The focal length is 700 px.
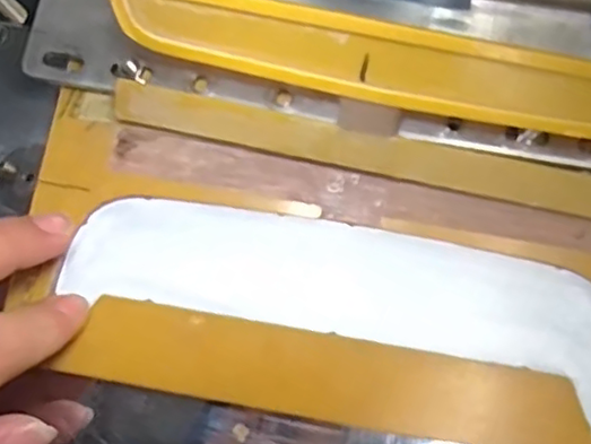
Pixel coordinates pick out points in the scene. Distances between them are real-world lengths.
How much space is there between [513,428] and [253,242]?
10.9 centimetres

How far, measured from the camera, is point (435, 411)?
242 mm

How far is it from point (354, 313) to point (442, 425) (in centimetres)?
4.8

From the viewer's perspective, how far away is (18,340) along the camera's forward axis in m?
0.21

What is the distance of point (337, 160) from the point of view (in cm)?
24.2

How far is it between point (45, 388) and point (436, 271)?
0.16 m

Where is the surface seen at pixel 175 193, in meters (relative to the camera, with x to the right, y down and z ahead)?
(-0.043, -0.010, 0.256)

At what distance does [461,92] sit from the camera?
0.23 meters

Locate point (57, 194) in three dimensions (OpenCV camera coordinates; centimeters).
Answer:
(-8.4, -1.0, 25.4)

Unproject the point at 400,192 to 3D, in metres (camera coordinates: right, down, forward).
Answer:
(0.038, -0.011, 0.249)

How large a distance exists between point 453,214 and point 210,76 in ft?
0.32

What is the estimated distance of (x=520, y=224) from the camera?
0.24 m

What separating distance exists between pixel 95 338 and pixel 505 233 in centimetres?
14.6

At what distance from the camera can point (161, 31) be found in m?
0.23

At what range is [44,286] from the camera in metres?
0.25

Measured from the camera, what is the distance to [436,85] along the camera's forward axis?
0.23 m

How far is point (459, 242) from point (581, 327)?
0.05 m

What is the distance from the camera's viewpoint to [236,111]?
0.792 feet
